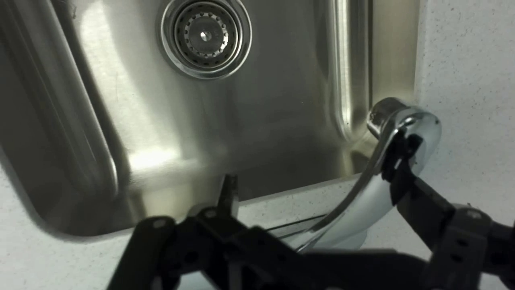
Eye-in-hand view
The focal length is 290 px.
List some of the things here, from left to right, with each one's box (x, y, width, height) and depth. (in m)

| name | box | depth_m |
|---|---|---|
| stainless steel sink | [0, 0, 418, 236] | 0.396 |
| metal sink drain strainer | [159, 0, 92, 79] | 0.407 |

